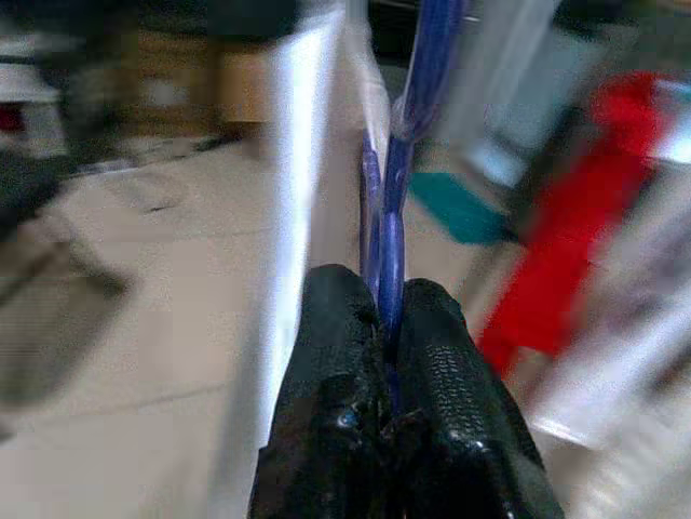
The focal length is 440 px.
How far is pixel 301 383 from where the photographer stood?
6.2 centimetres

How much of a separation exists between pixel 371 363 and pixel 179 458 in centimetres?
87.7

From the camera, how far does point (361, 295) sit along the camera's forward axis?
3.13 inches

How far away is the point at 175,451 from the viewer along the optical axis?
81.0cm

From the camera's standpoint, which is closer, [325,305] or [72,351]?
[325,305]

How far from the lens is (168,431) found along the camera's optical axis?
83.0 cm

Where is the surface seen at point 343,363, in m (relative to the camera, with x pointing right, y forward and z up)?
(0.000, 0.064, -0.016)

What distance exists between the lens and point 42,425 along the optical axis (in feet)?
2.676

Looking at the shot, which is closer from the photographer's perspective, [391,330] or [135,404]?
[391,330]

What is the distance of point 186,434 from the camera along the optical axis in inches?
32.65

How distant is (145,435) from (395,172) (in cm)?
90.3

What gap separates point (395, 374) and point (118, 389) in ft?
3.127

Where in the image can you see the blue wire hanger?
(395, 194)

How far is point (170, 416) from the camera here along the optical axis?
846 mm

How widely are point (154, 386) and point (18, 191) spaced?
46.1 centimetres

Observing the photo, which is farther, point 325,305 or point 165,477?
point 165,477

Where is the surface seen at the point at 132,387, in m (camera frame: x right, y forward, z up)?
(-0.426, 0.874, -0.267)

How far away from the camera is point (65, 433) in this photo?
32.00 inches
